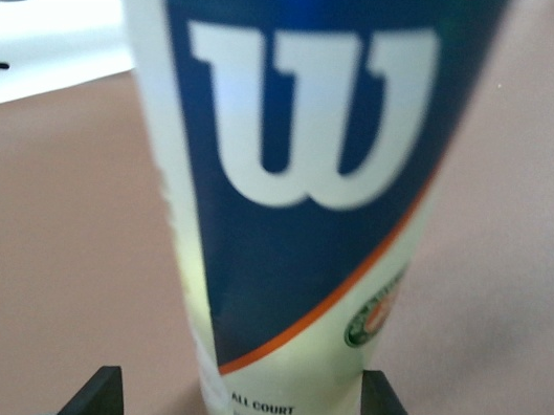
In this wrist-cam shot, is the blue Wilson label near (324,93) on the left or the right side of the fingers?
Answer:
right
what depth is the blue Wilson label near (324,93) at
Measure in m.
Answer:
0.070 m
